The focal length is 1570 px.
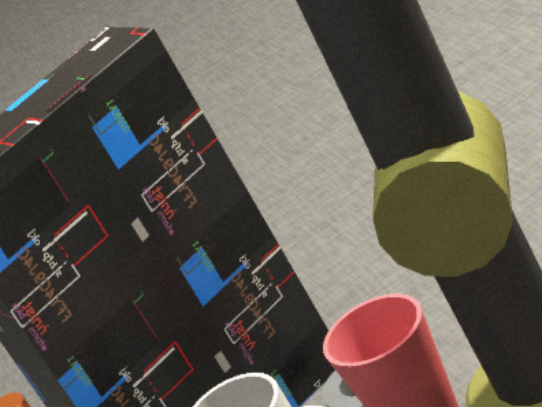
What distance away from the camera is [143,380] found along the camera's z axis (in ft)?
3.344

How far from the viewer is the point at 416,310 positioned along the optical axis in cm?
97.4

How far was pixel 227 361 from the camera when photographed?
1.059 meters

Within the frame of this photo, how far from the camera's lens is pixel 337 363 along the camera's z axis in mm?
960

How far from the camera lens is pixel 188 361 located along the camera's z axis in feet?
3.410

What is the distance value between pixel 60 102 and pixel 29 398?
404 mm

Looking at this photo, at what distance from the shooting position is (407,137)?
0.843 m

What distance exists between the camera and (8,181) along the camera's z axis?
0.946 metres

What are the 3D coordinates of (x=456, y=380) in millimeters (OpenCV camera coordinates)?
(122, 117, 1045)

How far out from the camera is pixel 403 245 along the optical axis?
34.05 inches

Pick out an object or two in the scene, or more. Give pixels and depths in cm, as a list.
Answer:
- cup [398, 374]: 95.3 cm

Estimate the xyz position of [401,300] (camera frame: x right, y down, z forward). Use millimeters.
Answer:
(82, 61, 988)
